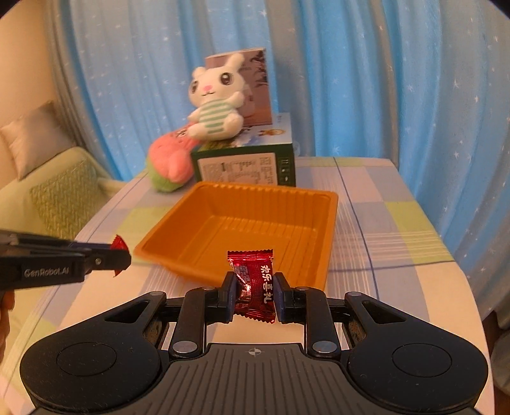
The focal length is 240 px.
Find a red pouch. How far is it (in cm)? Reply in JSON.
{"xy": [252, 267], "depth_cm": 12.7}
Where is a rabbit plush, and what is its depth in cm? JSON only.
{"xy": [216, 95], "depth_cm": 41.4}
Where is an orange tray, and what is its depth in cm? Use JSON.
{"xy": [218, 218], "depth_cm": 46.9}
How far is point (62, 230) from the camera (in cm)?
92.9
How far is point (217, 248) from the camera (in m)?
0.41
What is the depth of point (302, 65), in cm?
52.2
